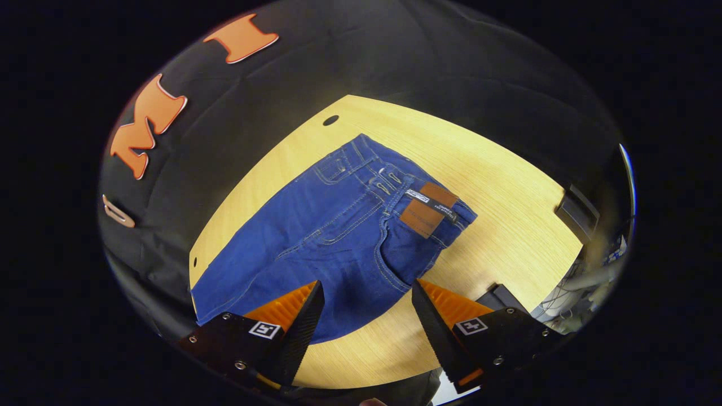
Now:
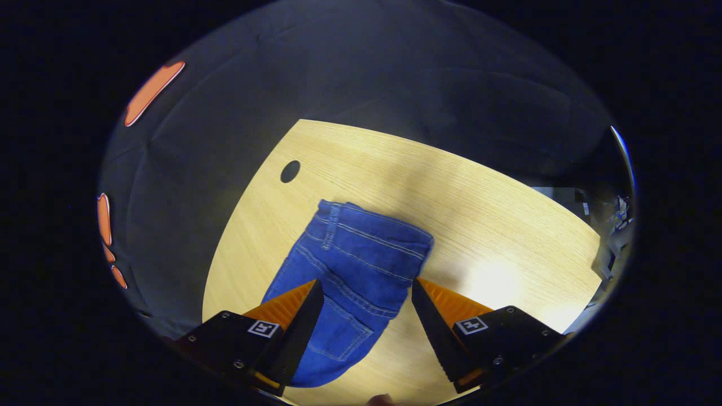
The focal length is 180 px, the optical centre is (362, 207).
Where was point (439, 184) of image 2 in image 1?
[421, 129]
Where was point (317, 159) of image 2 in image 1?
[353, 115]
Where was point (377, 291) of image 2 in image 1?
[359, 174]
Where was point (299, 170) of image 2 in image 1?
[338, 120]
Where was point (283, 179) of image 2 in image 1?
[324, 124]
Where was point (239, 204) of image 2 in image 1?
[284, 141]
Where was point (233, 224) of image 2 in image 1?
[274, 153]
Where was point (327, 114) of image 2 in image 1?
[370, 95]
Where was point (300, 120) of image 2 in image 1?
[348, 95]
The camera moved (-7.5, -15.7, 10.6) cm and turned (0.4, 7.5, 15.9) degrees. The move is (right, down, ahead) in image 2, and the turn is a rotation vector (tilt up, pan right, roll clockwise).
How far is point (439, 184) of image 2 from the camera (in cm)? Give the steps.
Match in image 1: (421, 129)
Lens distortion: too large to triangulate
Estimated depth: about 21.3 cm
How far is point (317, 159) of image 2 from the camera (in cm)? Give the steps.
Match in image 1: (353, 115)
Lens distortion: too large to triangulate
Estimated depth: about 32.6 cm
